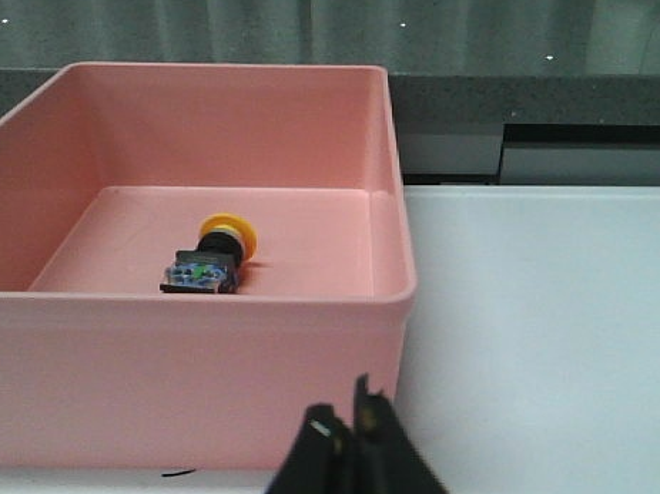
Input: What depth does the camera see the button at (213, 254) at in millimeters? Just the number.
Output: 427
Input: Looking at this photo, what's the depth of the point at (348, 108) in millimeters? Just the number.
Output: 540
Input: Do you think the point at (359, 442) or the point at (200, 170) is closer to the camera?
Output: point at (359, 442)
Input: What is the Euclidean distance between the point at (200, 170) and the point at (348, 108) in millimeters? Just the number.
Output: 130
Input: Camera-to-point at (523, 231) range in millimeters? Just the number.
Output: 518
